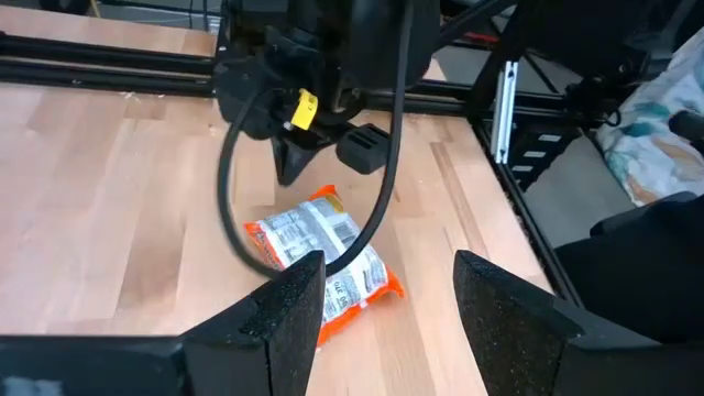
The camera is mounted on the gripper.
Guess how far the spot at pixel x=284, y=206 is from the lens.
42.6 centimeters
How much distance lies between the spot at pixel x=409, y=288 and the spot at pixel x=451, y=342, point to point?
6.9 centimeters
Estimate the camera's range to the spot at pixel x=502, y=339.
7.7 centimeters
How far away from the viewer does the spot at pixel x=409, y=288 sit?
39.8 centimeters
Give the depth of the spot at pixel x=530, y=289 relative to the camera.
7.7 centimeters
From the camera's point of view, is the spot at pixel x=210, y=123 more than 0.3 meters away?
Yes
